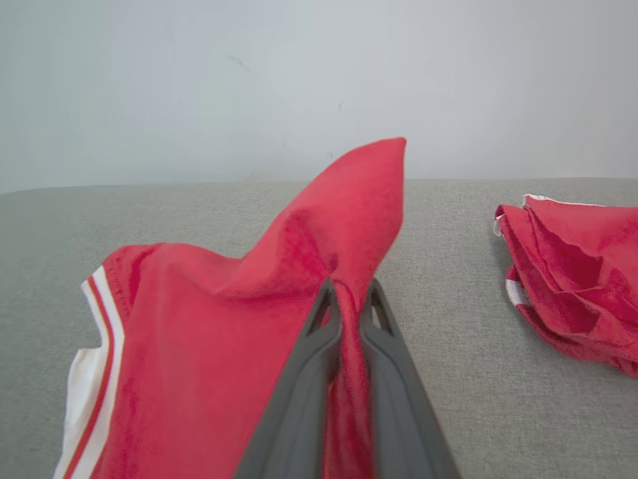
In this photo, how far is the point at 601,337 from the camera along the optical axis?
0.452 feet

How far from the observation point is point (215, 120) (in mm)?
660

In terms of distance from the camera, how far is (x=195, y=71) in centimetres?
59.5

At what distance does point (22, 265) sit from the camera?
346 millimetres

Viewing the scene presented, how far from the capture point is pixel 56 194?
0.467 m

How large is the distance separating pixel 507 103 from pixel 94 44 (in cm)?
72.1

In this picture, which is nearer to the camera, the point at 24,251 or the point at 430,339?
the point at 430,339

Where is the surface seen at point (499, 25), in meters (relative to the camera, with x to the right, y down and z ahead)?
(0.260, -0.310, 0.439)

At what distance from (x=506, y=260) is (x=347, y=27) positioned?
43.2 centimetres

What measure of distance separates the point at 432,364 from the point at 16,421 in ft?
0.897

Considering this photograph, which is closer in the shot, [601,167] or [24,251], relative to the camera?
[24,251]

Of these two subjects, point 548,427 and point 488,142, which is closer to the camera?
point 548,427

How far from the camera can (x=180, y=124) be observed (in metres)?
0.684

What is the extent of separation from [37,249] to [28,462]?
23.0 centimetres

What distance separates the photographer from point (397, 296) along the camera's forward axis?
23.3cm

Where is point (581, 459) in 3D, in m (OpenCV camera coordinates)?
(0.132, 0.111, 0.147)

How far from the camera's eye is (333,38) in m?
0.505

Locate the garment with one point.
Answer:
[197, 332]
